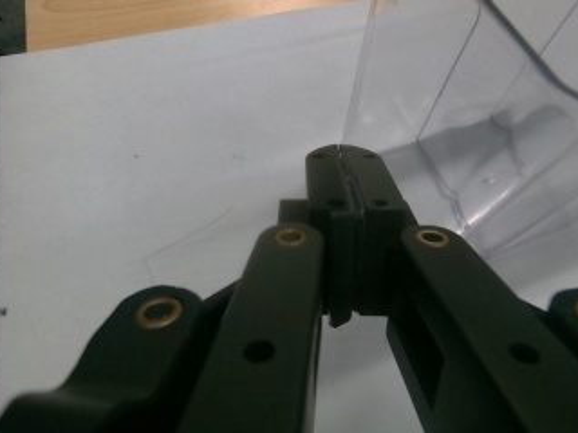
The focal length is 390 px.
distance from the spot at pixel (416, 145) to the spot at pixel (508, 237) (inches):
2.1
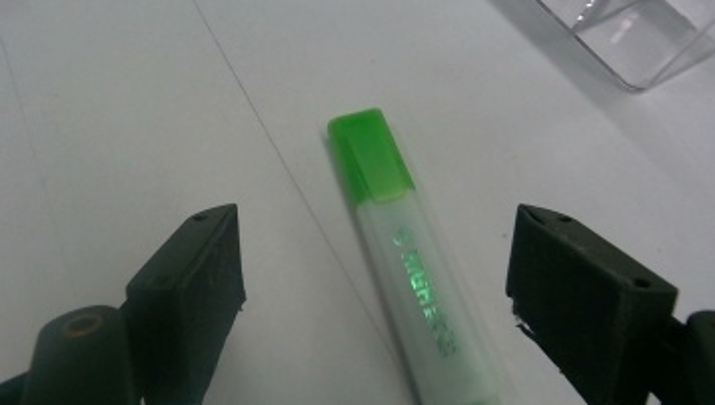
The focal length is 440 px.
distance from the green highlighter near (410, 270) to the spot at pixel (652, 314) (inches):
3.4
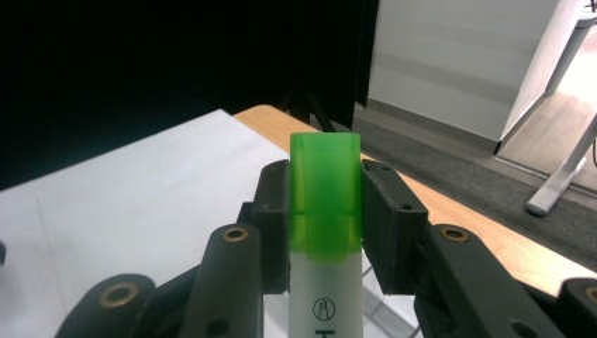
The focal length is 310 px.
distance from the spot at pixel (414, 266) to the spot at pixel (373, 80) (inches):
75.7
